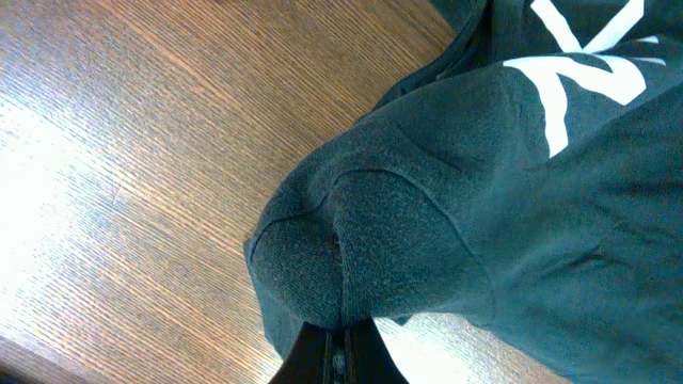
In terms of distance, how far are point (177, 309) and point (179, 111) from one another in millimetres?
124

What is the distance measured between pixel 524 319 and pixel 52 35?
1.113ft

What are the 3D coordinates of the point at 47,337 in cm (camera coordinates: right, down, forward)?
(-18.0, 8.8, 20.9)

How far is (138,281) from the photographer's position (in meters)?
0.213

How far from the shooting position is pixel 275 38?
0.677 ft

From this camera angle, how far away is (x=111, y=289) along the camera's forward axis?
0.211 m

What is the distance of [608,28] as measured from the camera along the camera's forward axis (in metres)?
0.218

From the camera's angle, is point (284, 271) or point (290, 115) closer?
point (284, 271)

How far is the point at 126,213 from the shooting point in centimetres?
20.7

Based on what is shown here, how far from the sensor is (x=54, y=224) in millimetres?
201

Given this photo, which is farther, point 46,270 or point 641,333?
point 641,333

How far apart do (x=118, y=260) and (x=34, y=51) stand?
0.411ft

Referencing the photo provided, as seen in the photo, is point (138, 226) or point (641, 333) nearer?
point (138, 226)

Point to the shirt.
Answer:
(427,225)

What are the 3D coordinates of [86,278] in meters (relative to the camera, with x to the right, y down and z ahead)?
(-0.155, 0.052, 0.208)

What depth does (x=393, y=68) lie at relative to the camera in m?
0.219

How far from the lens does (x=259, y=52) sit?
8.11 inches

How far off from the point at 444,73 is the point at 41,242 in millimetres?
265
